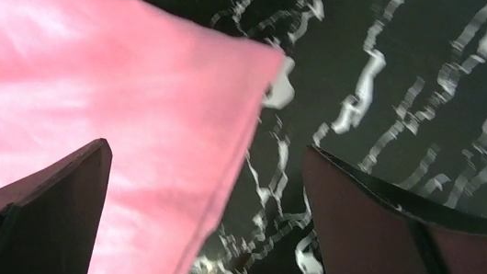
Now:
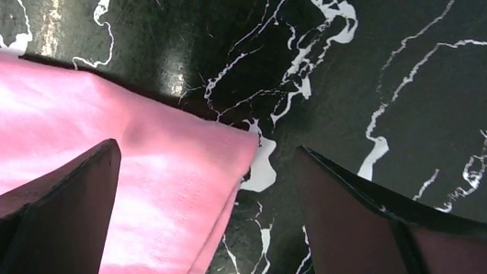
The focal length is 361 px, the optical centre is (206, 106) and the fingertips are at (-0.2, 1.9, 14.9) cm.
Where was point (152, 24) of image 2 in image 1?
out of view
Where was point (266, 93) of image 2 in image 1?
[284, 13]
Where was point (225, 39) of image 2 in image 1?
out of view
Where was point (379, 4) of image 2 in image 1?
out of view
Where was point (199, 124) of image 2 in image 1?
[229, 43]
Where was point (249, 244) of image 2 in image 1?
[268, 157]
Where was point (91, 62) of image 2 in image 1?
out of view
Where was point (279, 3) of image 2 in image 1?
out of view
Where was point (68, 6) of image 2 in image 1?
out of view
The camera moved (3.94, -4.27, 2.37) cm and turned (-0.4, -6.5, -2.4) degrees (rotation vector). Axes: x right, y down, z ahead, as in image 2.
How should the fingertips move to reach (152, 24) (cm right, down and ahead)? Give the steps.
Same point in image 1: out of view, so can't triangulate
Depth by eye: about 15.6 cm
Right of the camera = (x - centre x) * depth / focal length = (152 - 206) * 15.6 / 361 = -2.3 cm
Down from the camera = (y - centre y) * depth / focal length = (24 - 106) * 15.6 / 361 = -3.5 cm
Offset = (right, down, depth) - fingertips = (-2.3, -3.5, 15.6) - (-0.2, 1.9, 14.9) = (-2.1, -5.4, 0.7) cm
Would the fingertips close on that exact spot? no
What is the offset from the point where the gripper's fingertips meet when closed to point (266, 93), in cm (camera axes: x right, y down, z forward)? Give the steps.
Same point in image 1: (284, 13)
Lens distortion: small
Without the rotation = (284, 13) rotated by (0.4, 6.5, 2.4) degrees = (332, 12)
Shift in y = 12 - 93 = -81 px
Pixels from centre = 12 - 106 = -94 px
Depth = (focal length * move down - pixels from centre * move ahead) / shift = (361 * (-4.27) - (-94) * 2.37) / (-81) = (-1541.47 - (-222.78)) / (-81) = -1318.69 / (-81) = 16.3 cm
Right of the camera = (x - centre x) * depth / focal length = (266 - 206) * 16.3 / 361 = 2.7 cm
Down from the camera = (y - centre y) * depth / focal length = (93 - 106) * 16.3 / 361 = -0.6 cm
Offset = (right, down, depth) - fingertips = (2.7, -0.6, 16.3) - (-0.2, 1.9, 14.9) = (2.9, -2.5, 1.4) cm
Would the fingertips close on that exact spot? no
